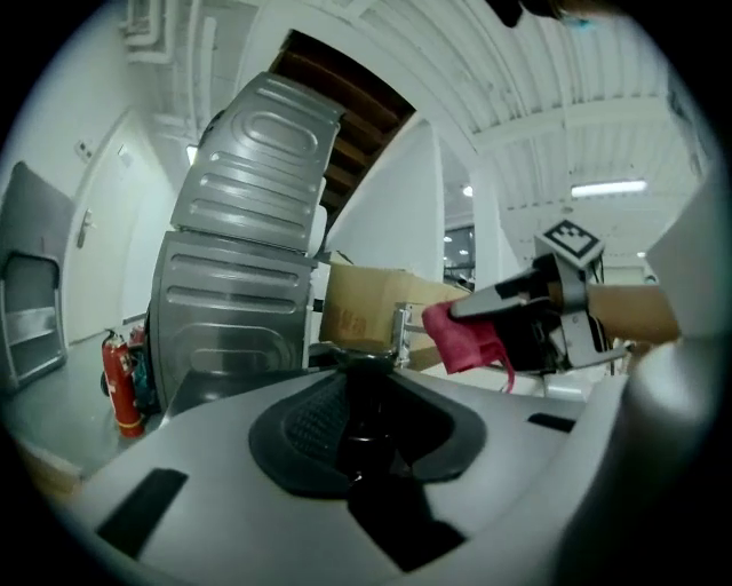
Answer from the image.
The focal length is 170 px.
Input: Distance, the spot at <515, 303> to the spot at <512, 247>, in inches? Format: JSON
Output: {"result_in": 213.6}
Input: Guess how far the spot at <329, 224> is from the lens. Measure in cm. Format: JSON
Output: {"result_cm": 208.6}
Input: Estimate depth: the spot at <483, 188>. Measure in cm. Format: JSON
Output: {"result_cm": 155.2}
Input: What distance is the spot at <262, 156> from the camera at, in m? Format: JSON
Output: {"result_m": 0.472}
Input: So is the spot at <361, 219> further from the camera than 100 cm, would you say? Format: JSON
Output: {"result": true}
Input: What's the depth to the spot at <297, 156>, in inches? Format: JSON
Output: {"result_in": 21.8}
